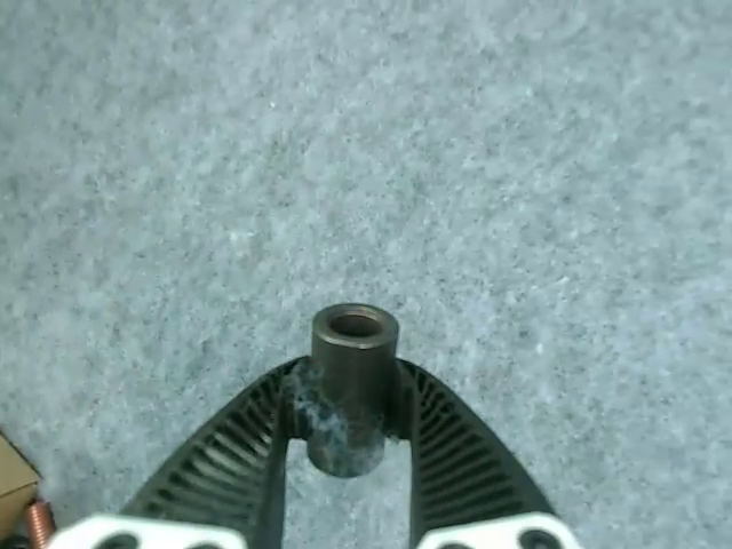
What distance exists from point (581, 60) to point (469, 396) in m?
0.107

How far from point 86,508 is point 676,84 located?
0.840ft

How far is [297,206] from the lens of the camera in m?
0.178

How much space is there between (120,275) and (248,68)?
91 millimetres

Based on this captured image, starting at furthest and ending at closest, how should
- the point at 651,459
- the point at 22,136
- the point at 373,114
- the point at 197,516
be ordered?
1. the point at 22,136
2. the point at 373,114
3. the point at 651,459
4. the point at 197,516

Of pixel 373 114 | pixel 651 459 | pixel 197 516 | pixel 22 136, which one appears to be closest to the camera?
pixel 197 516

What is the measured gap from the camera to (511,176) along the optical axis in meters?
0.159

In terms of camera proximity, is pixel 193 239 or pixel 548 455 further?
pixel 193 239

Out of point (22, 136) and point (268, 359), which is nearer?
point (268, 359)

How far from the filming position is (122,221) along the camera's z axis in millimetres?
197

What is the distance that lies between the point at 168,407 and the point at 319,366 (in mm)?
111

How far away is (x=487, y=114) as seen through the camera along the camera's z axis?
16.0 centimetres

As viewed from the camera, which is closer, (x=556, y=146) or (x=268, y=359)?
(x=556, y=146)

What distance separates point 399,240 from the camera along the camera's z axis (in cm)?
16.8

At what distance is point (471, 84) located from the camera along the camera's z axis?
0.161 meters

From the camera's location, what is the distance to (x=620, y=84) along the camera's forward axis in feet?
0.494

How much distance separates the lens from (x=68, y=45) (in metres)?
0.204

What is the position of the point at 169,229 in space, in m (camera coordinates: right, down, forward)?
(-0.077, -0.017, 0.192)

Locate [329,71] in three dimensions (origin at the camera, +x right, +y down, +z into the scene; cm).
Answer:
(-1.6, -6.8, 17.4)

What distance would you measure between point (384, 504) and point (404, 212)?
9.7cm

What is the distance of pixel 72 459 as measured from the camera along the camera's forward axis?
20.7 cm

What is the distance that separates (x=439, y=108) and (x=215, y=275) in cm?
9.7

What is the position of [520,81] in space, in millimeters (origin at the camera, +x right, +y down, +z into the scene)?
(43, -59, 158)
